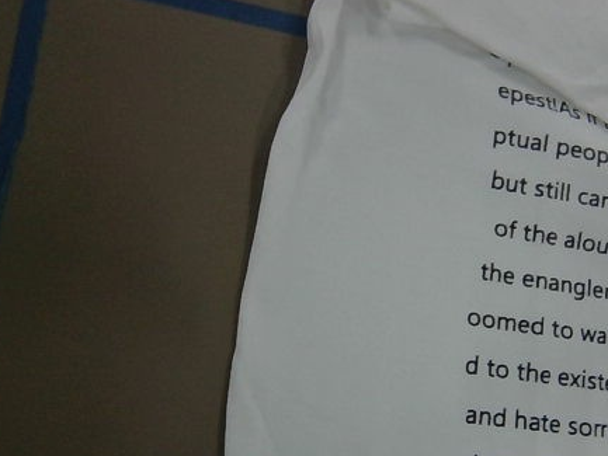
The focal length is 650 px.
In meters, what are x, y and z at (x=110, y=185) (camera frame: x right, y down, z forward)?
(-0.080, -0.017, 0.276)

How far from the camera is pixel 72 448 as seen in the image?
256 mm

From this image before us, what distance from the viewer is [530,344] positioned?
0.982ft

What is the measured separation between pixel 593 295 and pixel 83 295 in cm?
23.4

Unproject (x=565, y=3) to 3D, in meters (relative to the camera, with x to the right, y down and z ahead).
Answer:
(0.133, -0.114, 0.333)

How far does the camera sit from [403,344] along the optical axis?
288 mm

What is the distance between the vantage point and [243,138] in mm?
290

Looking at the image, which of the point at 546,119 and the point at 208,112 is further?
the point at 546,119

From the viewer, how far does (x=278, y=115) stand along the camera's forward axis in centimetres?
29.6

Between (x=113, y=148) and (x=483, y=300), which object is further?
(x=483, y=300)

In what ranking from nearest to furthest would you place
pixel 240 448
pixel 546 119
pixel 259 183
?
pixel 240 448 < pixel 259 183 < pixel 546 119

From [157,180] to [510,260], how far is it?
165mm

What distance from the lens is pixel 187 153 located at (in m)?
0.284

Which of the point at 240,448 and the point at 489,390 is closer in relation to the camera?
the point at 240,448

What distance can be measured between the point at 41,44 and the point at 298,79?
10.8cm

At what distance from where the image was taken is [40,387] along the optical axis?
0.257 m

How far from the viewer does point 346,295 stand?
0.286 meters

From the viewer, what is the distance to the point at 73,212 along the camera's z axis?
0.271 meters

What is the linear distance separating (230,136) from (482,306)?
0.138 meters

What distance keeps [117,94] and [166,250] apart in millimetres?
69

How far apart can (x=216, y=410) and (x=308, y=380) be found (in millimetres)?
40

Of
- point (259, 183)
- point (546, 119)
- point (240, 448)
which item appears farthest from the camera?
point (546, 119)

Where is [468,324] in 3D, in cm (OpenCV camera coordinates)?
(7.6, 4.5, 29.6)
